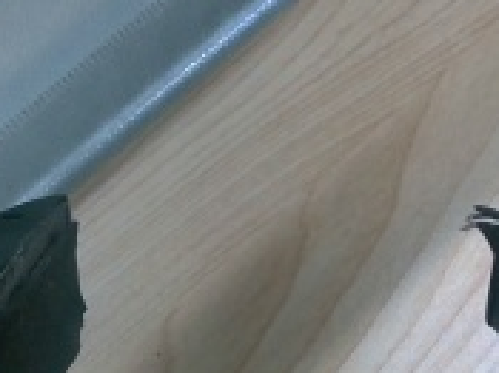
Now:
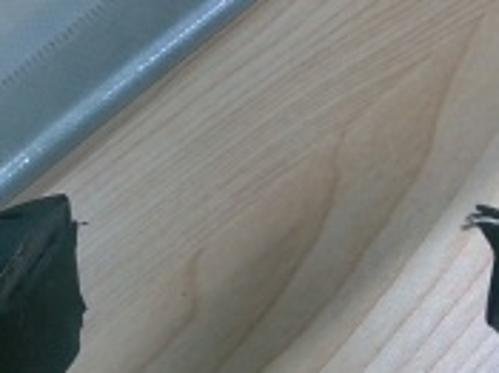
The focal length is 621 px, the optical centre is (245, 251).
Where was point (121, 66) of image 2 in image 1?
[92, 132]
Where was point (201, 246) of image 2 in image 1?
[173, 306]
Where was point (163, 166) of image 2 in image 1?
[136, 228]
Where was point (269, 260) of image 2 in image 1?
[241, 319]
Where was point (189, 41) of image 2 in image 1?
[158, 105]
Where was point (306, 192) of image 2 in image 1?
[275, 250]
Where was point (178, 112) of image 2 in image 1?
[149, 175]
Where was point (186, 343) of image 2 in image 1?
out of view
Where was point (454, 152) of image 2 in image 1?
[419, 207]
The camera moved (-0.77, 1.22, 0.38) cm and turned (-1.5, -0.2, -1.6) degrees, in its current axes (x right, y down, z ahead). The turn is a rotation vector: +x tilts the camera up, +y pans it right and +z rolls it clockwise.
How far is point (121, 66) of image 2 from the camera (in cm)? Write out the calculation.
In image 1: (92, 132)
Lens distortion: small
Corrected for the turn = (92, 132) rotated by (1.5, 0.2, 1.6) degrees = (97, 111)
Parallax in y = 111 − 66 = 45 px
Pixels from centre = 111 − 251 = -140 px
Depth = (focal length × move down − pixels from centre × move ahead) ÷ parallax = (621 × 1.22 − (-140) × 0.38) ÷ 45 = (757.62 − (-53.2)) ÷ 45 = 810.82 ÷ 45 = 18.0 cm
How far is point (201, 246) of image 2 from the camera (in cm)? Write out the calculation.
In image 1: (173, 306)
Lens distortion: small
Corrected for the turn = (173, 306) rotated by (1.5, 0.2, 1.6) degrees = (174, 288)
Parallax in y = 288 − 246 = 42 px
Pixels from centre = 288 − 251 = 37 px
Depth = (focal length × move down − pixels from centre × move ahead) ÷ parallax = (621 × 1.22 − 37 × 0.38) ÷ 42 = (757.62 − 14.06) ÷ 42 = 743.56 ÷ 42 = 17.7 cm
